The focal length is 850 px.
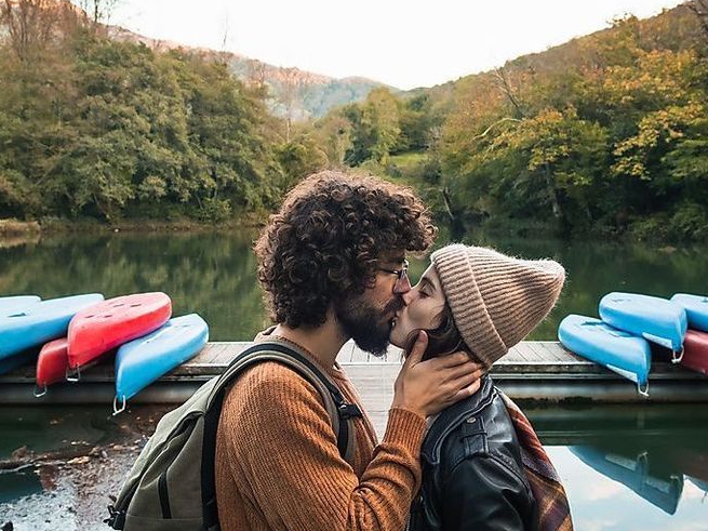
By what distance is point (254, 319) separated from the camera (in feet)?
37.7

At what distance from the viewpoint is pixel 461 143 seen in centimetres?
3537

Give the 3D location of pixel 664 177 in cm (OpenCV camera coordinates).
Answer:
(1015, -286, 2737)

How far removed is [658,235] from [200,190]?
19133mm

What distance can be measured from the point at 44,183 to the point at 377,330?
32873 mm

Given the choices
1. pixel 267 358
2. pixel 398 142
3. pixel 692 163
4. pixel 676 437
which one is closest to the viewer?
pixel 267 358

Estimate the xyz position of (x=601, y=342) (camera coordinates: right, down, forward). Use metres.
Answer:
(2.10, 0.65, 7.09)

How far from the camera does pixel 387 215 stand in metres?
1.39

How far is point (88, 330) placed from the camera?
6.72 meters

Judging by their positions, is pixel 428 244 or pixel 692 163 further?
pixel 692 163

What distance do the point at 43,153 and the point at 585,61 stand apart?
20.2m

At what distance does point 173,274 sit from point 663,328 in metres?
12.5

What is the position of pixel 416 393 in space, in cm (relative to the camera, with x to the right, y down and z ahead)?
(10, 20, 134)

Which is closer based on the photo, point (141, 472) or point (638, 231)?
point (141, 472)

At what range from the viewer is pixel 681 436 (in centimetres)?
637

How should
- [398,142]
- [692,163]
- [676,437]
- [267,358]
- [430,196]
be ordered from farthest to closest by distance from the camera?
[398,142] → [430,196] → [692,163] → [676,437] → [267,358]

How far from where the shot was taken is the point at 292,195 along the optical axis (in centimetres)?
144

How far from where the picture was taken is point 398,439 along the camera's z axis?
130cm

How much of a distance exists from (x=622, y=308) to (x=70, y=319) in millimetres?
4773

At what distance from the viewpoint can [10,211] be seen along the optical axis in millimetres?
31425

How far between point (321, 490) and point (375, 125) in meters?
54.6

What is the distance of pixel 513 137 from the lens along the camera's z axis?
1188 inches
